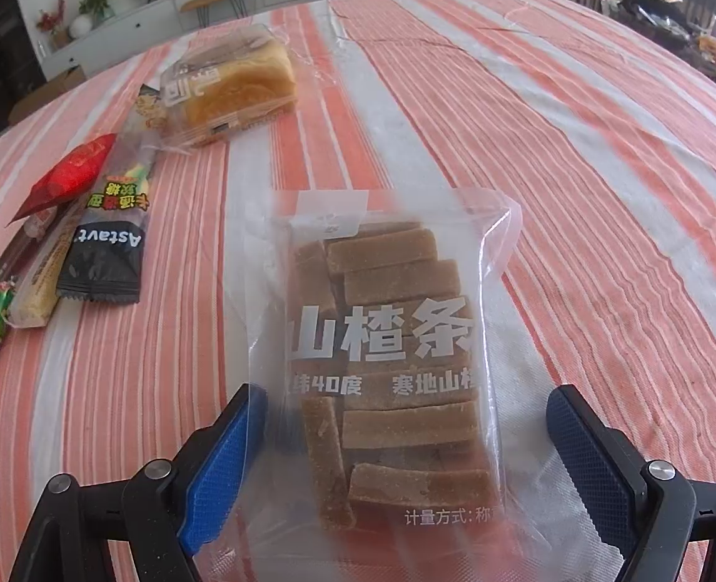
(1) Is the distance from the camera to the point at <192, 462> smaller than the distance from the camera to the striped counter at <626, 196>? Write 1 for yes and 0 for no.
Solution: 1
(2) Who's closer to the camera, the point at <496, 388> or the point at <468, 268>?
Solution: the point at <496, 388>
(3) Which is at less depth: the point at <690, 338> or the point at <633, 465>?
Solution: Should be the point at <633, 465>.
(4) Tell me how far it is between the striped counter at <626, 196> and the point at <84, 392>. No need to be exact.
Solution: About 28 centimeters apart.
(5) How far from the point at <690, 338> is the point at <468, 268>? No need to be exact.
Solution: Around 10 centimeters, point to point.
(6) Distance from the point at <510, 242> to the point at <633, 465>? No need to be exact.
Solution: Just about 11 centimeters.
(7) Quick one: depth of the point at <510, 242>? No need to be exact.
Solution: 15 centimeters, roughly.
